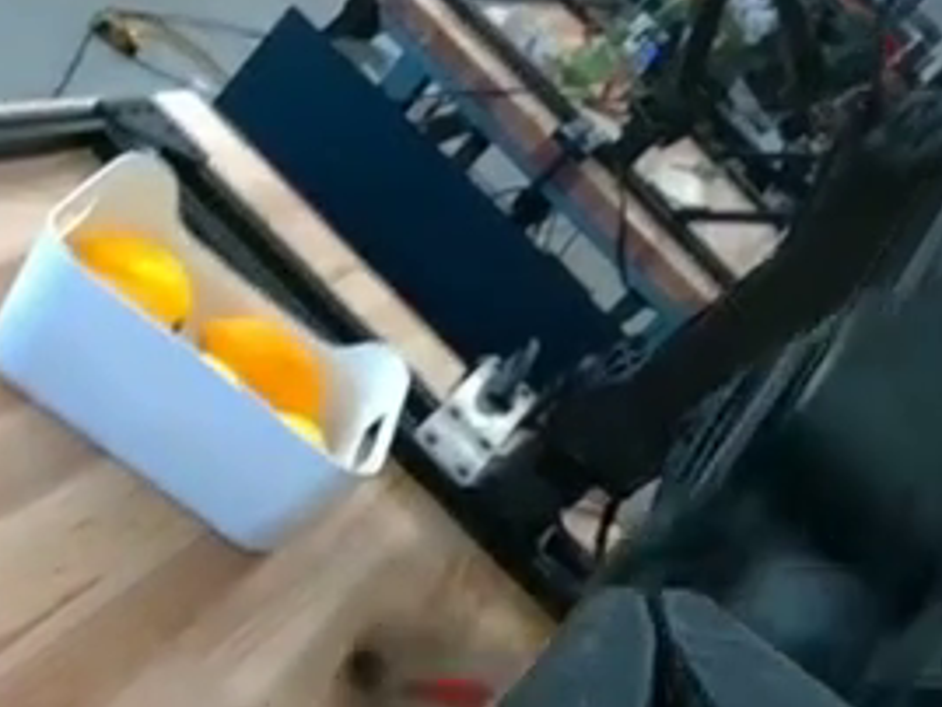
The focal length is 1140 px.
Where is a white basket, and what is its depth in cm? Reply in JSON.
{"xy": [117, 372], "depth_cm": 53.4}
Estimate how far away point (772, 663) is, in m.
0.087
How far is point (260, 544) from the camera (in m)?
0.587
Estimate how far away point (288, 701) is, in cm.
54.4
